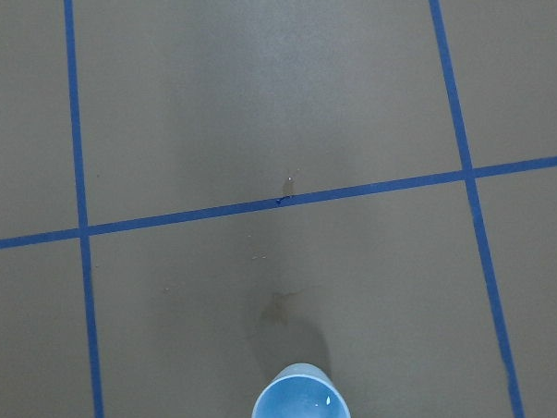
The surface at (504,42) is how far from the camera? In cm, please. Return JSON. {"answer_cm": 43.8}
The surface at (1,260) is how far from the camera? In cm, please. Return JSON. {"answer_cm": 45.0}
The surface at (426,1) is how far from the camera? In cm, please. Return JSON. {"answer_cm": 44.8}
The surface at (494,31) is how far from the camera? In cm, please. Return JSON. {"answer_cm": 44.0}
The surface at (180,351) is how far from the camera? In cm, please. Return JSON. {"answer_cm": 42.7}
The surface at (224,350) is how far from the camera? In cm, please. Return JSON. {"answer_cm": 42.4}
